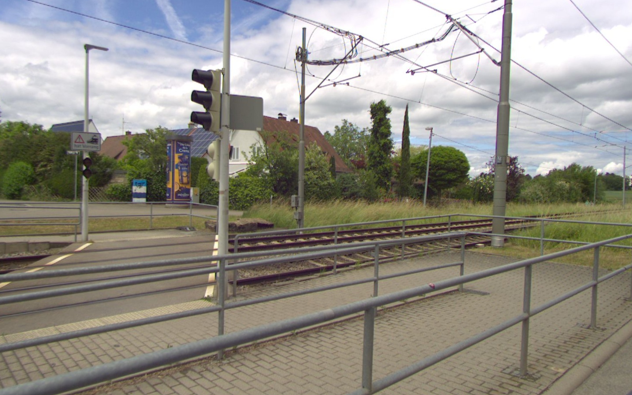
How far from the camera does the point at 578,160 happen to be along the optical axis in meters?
76.5

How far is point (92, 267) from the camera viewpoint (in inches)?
326

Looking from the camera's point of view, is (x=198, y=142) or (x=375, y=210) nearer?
(x=375, y=210)

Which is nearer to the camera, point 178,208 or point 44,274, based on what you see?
point 44,274

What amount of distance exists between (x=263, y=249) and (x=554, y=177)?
63068 millimetres

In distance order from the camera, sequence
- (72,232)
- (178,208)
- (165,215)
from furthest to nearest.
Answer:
(178,208), (165,215), (72,232)

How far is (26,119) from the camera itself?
142 ft

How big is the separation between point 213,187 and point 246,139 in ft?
47.8

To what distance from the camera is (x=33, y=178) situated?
26381 mm

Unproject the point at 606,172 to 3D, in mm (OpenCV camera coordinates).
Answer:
(48360, -3963, 77122)

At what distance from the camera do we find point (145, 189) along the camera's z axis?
84.6 ft

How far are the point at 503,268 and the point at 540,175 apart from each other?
65369mm

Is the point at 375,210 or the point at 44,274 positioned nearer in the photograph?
the point at 44,274

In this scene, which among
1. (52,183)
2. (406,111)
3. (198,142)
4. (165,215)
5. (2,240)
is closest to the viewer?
(2,240)

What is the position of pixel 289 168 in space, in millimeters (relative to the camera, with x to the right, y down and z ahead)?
(-1677, -1770, 27317)

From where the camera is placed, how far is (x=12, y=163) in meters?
26.1

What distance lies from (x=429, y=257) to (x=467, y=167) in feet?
113

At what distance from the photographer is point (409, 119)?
39083mm

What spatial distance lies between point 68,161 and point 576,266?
26449 millimetres

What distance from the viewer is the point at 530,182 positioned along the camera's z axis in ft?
213

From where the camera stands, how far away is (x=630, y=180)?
6537cm

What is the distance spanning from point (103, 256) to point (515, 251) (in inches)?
391

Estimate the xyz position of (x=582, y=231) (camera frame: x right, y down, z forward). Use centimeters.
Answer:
(784, 96, 1358)
